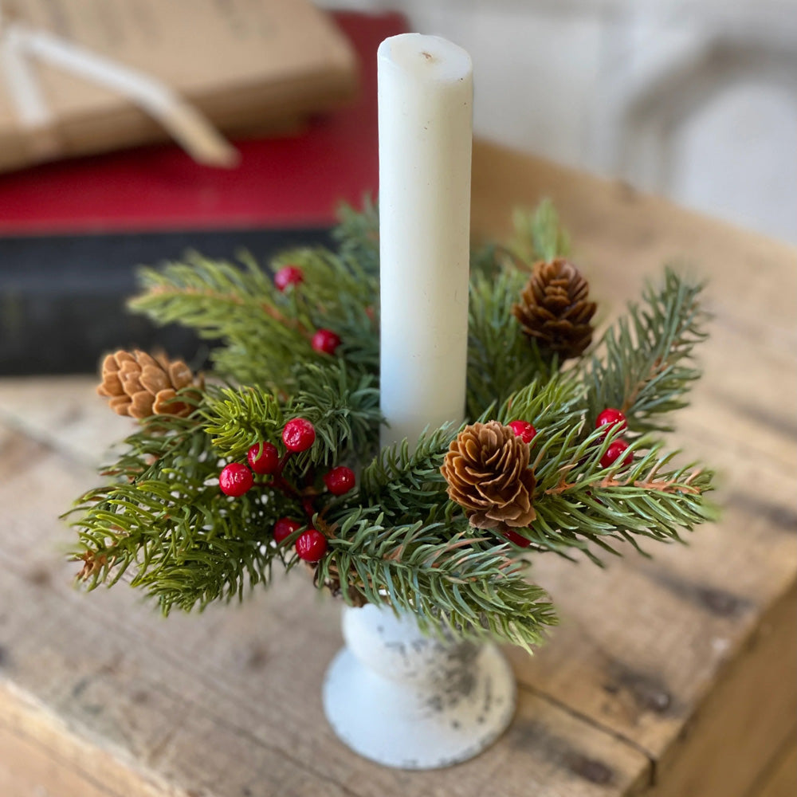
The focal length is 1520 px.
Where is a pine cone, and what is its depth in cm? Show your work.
Location: (490, 476)
Endpoints: (470, 425), (511, 525)
Apparent span = √((511 - 470)² + (525 - 425)²) = 108 px
Actual span ≈ 2.4 cm
Distance from the camera = focal length × actual span / apparent span = 1520 × 2.4 / 108 = 33.8 cm
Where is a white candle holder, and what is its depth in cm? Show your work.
Location: (414, 692)
Endpoints: (330, 668), (510, 720)
Apparent span = √((510 - 330)² + (720 - 668)²) = 187 px
Actual span ≈ 5.5 cm
Distance from the camera = focal length × actual span / apparent span = 1520 × 5.5 / 187 = 44.7 cm
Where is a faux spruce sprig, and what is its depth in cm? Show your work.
Location: (409, 494)
Endpoints: (103, 470), (681, 403)
Apparent span = √((681 - 103)² + (470 - 403)²) = 582 px
Actual span ≈ 14.5 cm
Distance from the camera = focal length × actual span / apparent span = 1520 × 14.5 / 582 = 37.9 cm
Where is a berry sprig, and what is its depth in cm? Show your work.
Location: (274, 469)
Endpoints: (260, 441), (325, 551)
Apparent span = √((325 - 260)² + (551 - 441)²) = 128 px
Actual span ≈ 3.1 cm
Distance from the camera = focal length × actual span / apparent span = 1520 × 3.1 / 128 = 36.8 cm
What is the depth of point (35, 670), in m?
0.478
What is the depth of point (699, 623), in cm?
49.5
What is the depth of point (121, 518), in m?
0.351
